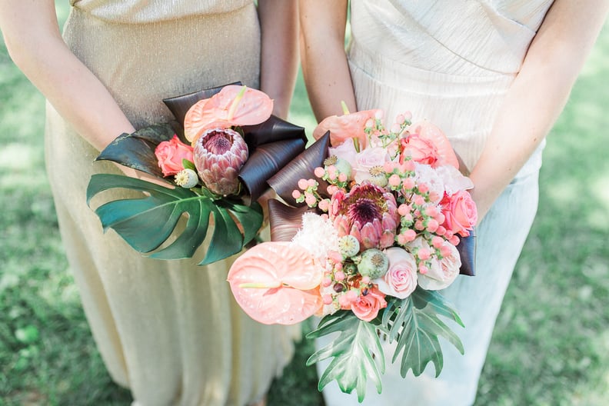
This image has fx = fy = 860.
Measured from the camera, the rolled ti leaf at (301, 171) is 1210 millimeters away.
The pink anthurium at (277, 283) sits 1124 millimeters from the camera.
From the lens, the monstera leaf at (167, 215) is about 1196 millimeters away.
Looking through the camera, the protea flower at (366, 215) is about 1099 millimeters away.
From the viewpoint, the surface at (276, 31) is farther than the surface at (349, 178) by approximately 304 millimeters.
